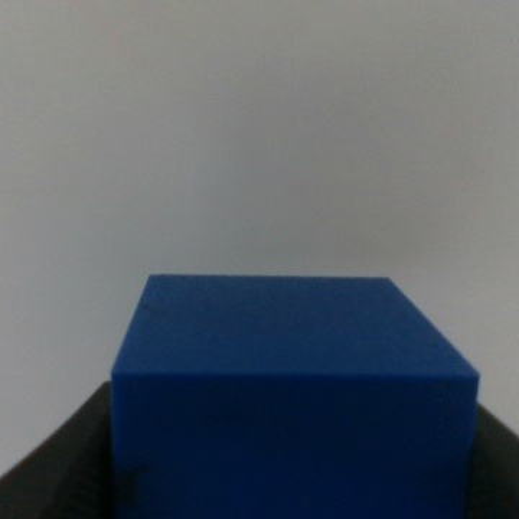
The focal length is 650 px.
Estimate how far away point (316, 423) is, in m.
0.10
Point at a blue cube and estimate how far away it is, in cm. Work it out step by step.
Location: (293, 397)
Opposite edges: (111, 397), (476, 397)
Size in the image = 476 - 111 = 365 px
Physical size: about 5.6 cm
Depth = focal length * physical size / size in the image = 650 * 5.6 / 365 = 10.0 cm
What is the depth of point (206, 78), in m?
0.19
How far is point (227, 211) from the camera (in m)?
0.20
